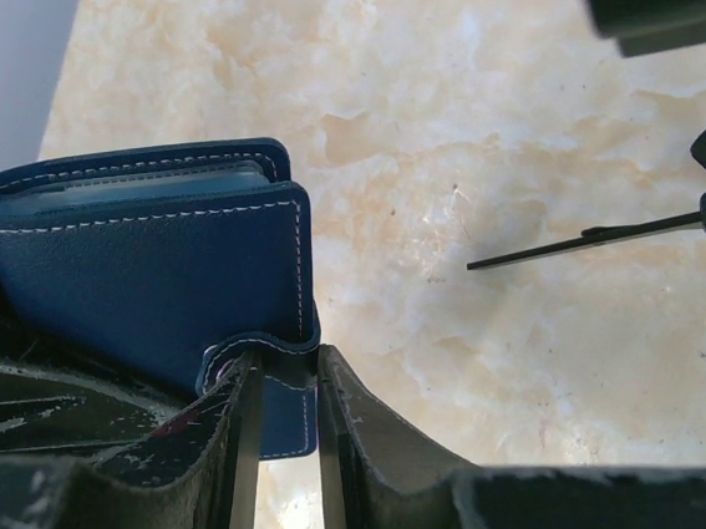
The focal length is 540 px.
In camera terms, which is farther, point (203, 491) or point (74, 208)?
point (74, 208)

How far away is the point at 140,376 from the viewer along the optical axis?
0.14 meters

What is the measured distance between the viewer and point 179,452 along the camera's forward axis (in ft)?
0.24

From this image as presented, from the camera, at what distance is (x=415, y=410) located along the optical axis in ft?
0.87

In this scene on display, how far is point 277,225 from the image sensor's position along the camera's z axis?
0.392ft

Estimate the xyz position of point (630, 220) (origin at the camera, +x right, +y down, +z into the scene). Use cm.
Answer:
(10.7, -1.7, 21.9)

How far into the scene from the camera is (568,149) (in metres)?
0.23

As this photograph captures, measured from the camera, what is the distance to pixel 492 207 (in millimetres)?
248

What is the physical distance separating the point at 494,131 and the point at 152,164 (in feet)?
0.56

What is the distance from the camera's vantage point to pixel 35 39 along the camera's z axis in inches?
19.04

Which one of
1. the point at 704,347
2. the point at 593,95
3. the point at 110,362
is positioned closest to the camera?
the point at 110,362

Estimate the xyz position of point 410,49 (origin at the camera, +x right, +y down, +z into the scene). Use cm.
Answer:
(2.8, -10.7, 27.3)

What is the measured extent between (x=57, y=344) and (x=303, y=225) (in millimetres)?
70

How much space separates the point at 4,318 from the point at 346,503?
9.9 cm

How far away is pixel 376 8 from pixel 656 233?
0.573 ft

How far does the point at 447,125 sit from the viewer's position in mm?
261

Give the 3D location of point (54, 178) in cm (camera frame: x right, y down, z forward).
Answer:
(-7.0, -2.0, 12.0)

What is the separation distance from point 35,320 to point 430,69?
0.21 metres

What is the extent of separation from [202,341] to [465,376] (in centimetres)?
15.0

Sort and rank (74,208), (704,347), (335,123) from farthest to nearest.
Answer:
(335,123)
(704,347)
(74,208)

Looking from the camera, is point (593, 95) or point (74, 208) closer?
point (74, 208)

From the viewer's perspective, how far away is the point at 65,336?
0.13 metres

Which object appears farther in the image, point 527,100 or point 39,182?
point 527,100
